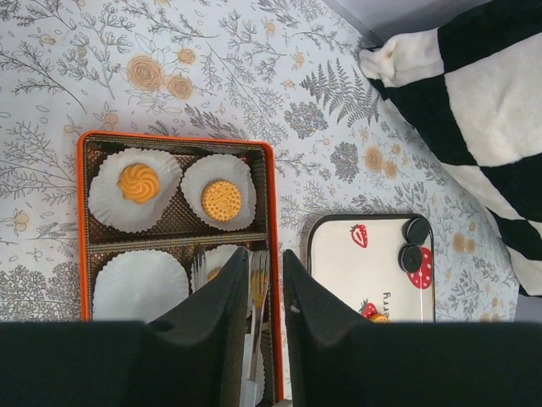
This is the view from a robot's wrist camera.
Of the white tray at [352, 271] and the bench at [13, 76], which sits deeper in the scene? The white tray.
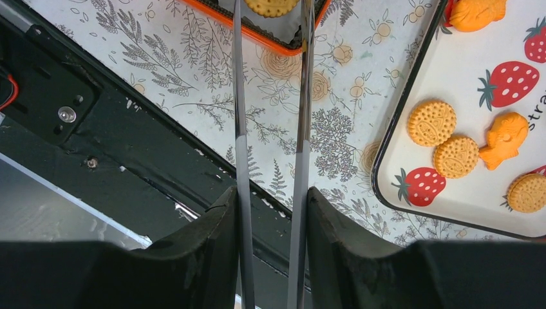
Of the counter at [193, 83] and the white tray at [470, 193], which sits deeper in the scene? The white tray.
